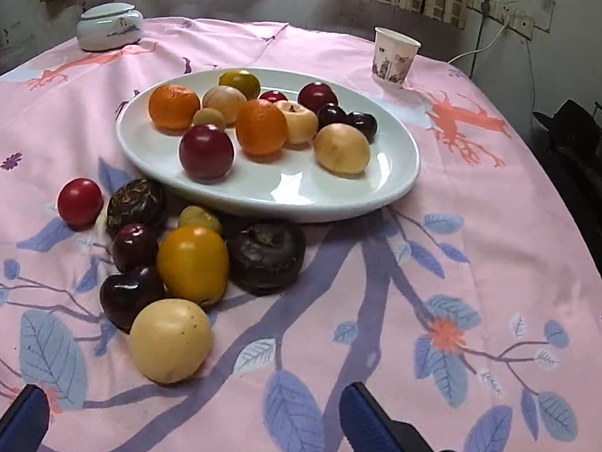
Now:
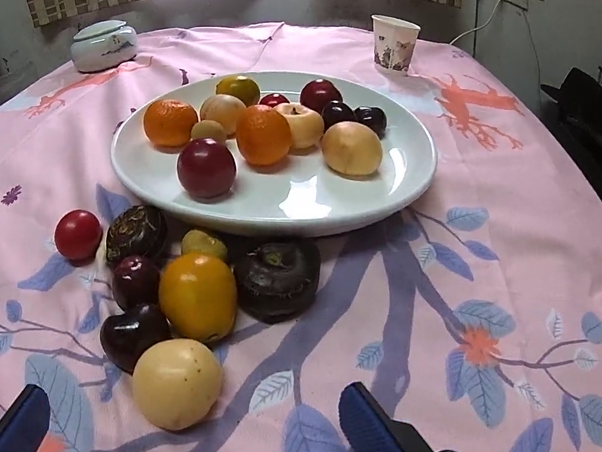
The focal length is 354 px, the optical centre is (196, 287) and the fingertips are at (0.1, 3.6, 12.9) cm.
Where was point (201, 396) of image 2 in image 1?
[194, 352]
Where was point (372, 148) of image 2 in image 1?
[361, 150]
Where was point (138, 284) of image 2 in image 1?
[138, 248]
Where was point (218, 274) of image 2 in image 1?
[215, 245]
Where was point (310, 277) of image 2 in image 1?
[296, 256]
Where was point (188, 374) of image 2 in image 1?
[185, 329]
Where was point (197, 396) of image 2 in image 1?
[191, 351]
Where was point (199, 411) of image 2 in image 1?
[191, 366]
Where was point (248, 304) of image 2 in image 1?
[238, 276]
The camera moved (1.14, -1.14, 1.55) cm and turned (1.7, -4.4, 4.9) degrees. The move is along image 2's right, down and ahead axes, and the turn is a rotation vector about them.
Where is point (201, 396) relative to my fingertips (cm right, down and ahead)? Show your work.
In image 1: (194, 352)
Lens distortion: too large to triangulate
Estimated depth ≈ 13.6 cm
Right of the camera = (x − centre x) × depth ÷ focal length = (201 − 196) × 13.6 ÷ 354 = 0.2 cm
Down from the camera = (y − centre y) × depth ÷ focal length = (396 − 287) × 13.6 ÷ 354 = 4.2 cm
From the fingertips = (right, down, depth) − fingertips = (0.2, 4.2, 13.6) − (0.1, 3.6, 12.9) = (0.1, 0.6, 0.7) cm
Between the fingers? yes
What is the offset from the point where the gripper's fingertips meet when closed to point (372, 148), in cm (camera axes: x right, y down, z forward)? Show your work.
In image 1: (361, 150)
Lens distortion: too large to triangulate
Estimated depth ≈ 21.3 cm
Right of the camera ≈ 12.4 cm
Down from the camera ≈ -9.8 cm
From the fingertips = (right, down, depth) − fingertips = (12.4, -9.8, 21.3) − (0.1, 3.6, 12.9) = (12.3, -13.4, 8.4) cm
Between the fingers? no
